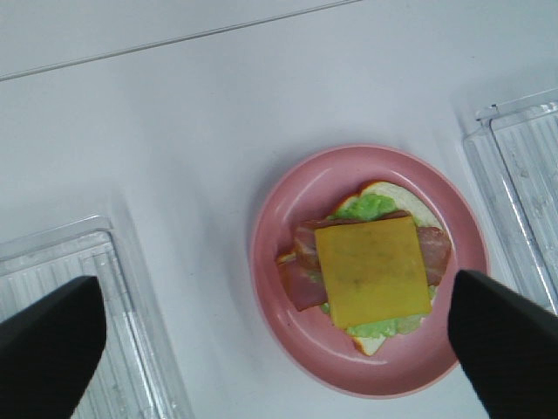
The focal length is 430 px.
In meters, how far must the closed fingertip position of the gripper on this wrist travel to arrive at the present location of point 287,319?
0.25

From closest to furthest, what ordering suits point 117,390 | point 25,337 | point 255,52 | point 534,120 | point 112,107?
point 25,337 < point 117,390 < point 112,107 < point 255,52 < point 534,120

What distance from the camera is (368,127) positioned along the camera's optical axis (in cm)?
41.0

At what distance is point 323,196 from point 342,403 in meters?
0.18

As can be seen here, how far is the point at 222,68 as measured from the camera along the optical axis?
0.40m

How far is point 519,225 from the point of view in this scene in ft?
1.22

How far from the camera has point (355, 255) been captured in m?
0.35

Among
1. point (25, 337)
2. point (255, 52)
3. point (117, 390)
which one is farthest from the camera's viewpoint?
point (255, 52)

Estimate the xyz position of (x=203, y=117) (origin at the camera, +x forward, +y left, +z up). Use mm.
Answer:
(389, 67, 66)

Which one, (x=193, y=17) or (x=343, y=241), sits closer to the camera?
(x=343, y=241)

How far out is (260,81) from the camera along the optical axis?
401 millimetres

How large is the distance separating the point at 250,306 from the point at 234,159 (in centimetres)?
13.0

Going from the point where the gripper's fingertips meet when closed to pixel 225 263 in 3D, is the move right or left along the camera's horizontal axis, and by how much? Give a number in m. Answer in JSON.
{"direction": "left", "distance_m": 0.045}

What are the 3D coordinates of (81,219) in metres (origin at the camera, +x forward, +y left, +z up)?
(0.359, 0.162, -0.024)

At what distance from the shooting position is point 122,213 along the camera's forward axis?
0.36 m

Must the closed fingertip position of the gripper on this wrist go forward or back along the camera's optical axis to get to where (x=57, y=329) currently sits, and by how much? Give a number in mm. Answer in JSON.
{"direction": "back", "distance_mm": 25}

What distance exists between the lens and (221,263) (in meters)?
0.37

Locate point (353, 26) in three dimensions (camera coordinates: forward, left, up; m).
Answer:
(0.423, -0.075, 0.160)

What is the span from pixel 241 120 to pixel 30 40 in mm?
194

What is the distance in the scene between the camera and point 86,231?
1.175 ft

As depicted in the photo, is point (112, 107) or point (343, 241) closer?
point (343, 241)

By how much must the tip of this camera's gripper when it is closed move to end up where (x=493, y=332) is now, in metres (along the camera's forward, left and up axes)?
(-0.020, -0.050, -0.001)

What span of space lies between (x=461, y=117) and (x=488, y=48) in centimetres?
8.2

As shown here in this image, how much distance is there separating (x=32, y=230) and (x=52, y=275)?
4.1 cm

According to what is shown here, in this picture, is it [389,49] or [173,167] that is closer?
[173,167]

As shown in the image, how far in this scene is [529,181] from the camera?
1.397 feet

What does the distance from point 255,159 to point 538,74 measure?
0.31 meters
